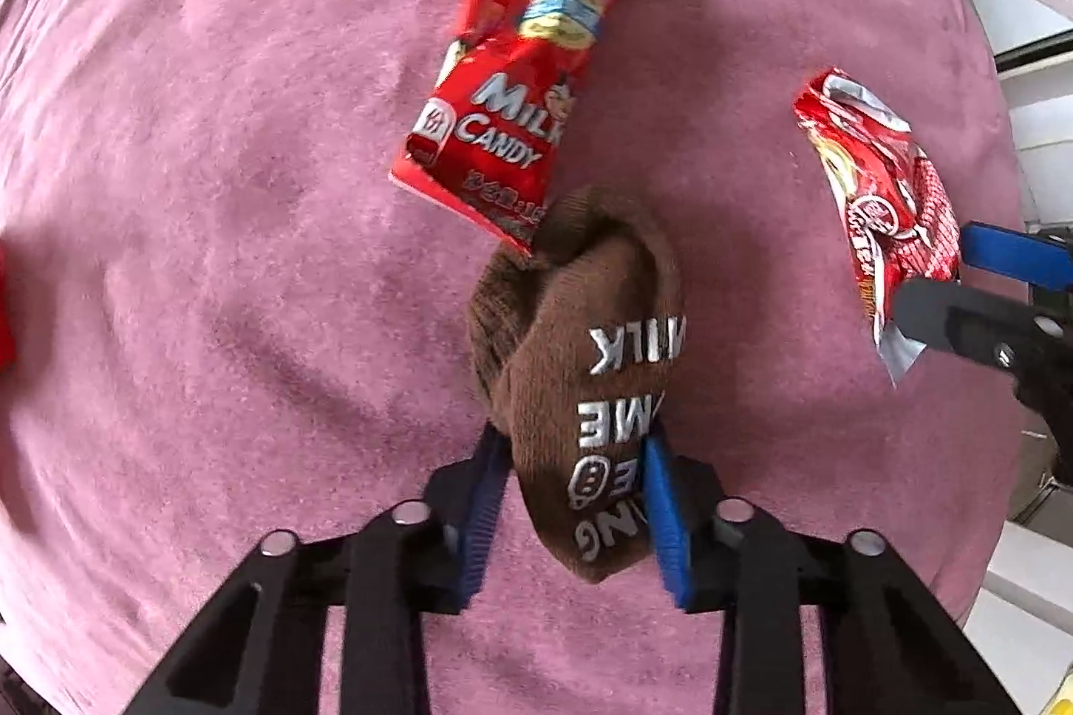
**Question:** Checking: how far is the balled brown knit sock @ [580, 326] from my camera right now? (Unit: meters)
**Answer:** Its depth is about 0.099 m.

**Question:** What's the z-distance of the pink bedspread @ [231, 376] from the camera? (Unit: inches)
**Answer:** Roughly 3.8 in from the viewpoint.

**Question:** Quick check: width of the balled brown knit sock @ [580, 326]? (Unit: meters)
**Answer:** Around 0.045 m, I'd say.

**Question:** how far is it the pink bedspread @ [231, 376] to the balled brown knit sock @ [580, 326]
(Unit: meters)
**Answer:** ~0.095 m

